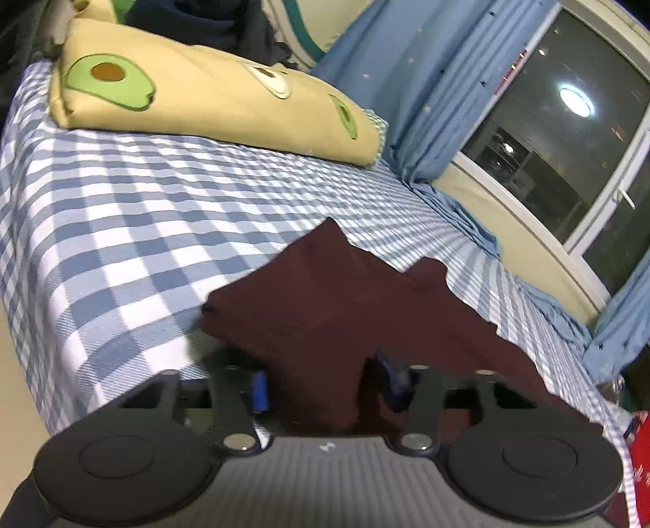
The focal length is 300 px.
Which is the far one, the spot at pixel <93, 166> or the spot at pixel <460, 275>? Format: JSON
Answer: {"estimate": "spot at pixel <460, 275>"}
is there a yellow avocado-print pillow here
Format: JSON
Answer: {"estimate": true}
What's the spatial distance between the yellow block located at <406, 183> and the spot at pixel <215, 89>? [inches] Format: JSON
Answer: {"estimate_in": null}
